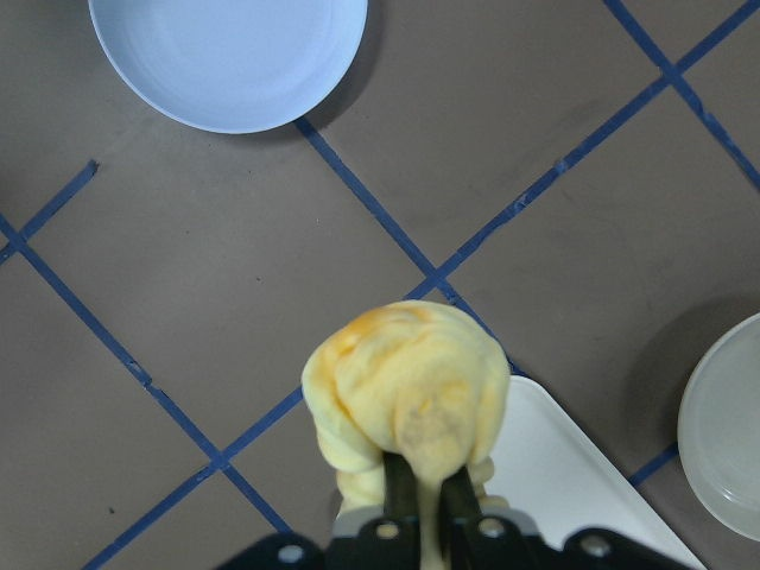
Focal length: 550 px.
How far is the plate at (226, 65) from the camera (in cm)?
40.9
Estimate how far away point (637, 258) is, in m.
0.439
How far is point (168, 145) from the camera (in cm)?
44.1
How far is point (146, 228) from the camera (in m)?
0.448
